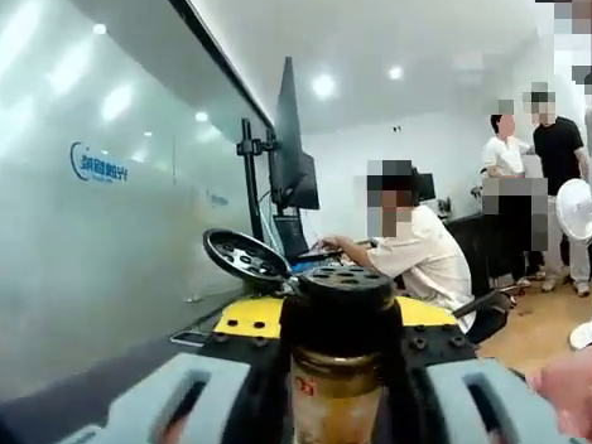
- Estimate depth: the spot at pixel (179,188). Report lengths in inches. Answer in JSON.
- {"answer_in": 42.9}
- So how far away from us is the spot at pixel (116,242) in this picture? Report lengths in inches. Answer in JSON.
- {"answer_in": 26.7}
- Using depth, how far is the spot at pixel (475,380) from the spot at pixel (179,188)? Report lengths in inches. Answer in JSON.
- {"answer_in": 47.0}
- For this image, determine the depth of the spot at pixel (529,319). Report lengths in inches. Answer in JSON.
- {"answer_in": 49.9}
- Need depth of the spot at pixel (369,297) from the camera. Report lengths in inches. Answer in JSON.
- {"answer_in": 3.1}
